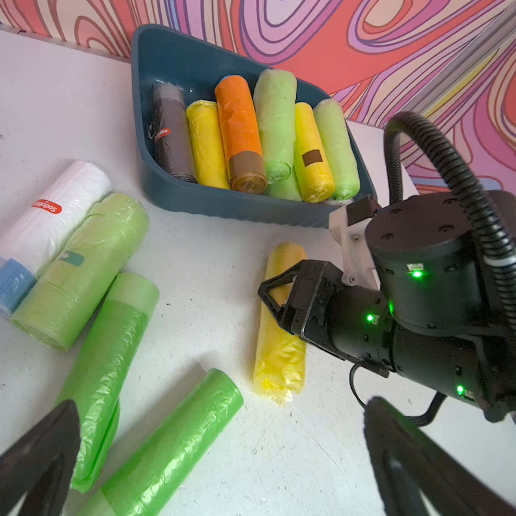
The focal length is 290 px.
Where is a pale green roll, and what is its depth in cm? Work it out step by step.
Pixel: (275, 90)
Opposite edges: (272, 183), (275, 70)
Size in pixels = √((275 − 272)² + (183 − 70)²) = 113 px
Real size ≈ 15.6 cm
Depth = focal length × real size ÷ size in pixels = 290 × 15.6 ÷ 113 = 40.0 cm
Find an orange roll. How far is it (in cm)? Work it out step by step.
Pixel: (235, 106)
Opposite edges: (222, 138), (258, 132)
Size in pixels = √((258 − 222)² + (138 − 132)²) = 36 px
Real size ≈ 4.5 cm
Depth = focal length × real size ÷ size in pixels = 290 × 4.5 ÷ 36 = 36.2 cm
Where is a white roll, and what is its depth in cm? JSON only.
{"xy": [6, 271], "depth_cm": 21.5}
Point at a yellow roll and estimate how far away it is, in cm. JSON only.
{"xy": [316, 181], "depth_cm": 37.2}
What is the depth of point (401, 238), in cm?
16.7
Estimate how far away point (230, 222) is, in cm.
38.5
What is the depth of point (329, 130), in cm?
42.4
